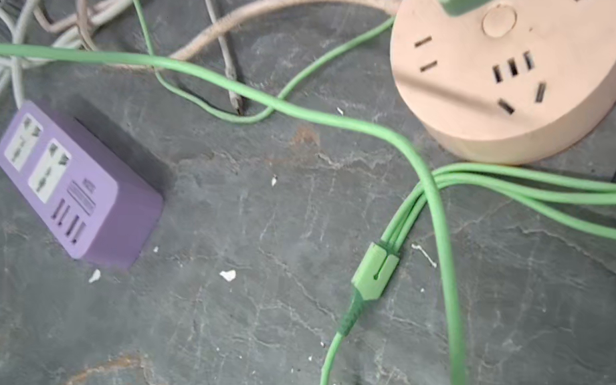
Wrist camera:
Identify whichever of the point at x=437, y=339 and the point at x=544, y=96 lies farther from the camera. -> point at x=437, y=339
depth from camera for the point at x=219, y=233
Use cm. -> 27.6
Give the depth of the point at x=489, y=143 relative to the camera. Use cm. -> 16.5
